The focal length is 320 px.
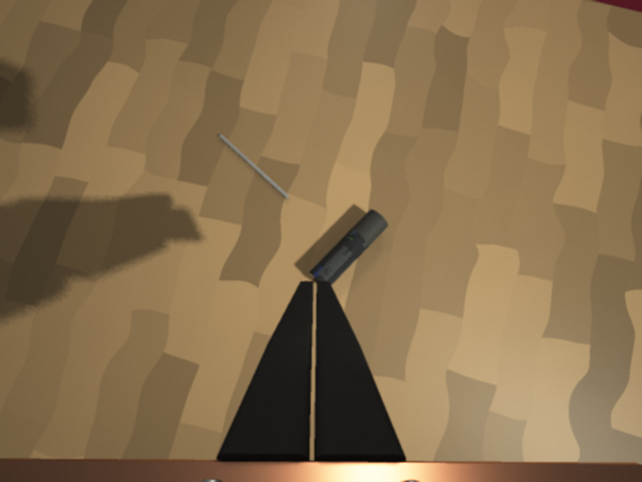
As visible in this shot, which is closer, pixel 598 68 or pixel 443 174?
pixel 443 174

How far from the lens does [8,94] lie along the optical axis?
253 mm

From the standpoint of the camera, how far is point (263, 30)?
0.270 metres

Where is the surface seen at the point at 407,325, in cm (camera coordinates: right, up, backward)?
(6.3, -6.2, -23.1)

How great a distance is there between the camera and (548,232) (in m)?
0.246

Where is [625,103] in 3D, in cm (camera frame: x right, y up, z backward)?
(25.8, 11.6, -26.8)

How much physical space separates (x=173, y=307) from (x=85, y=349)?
65mm

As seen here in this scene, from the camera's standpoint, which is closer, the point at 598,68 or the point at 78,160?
the point at 78,160

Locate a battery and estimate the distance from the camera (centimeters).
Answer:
(349, 247), 22.1 centimeters

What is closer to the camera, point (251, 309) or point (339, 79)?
point (251, 309)

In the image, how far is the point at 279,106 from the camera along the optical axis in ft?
0.847

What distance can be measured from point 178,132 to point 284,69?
0.101 m

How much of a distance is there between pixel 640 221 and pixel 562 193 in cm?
6.4

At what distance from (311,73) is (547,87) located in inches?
7.89

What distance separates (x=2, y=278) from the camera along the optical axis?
228mm

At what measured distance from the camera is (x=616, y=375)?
22.9cm

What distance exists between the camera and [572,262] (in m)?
0.243

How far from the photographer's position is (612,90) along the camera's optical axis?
27.0cm
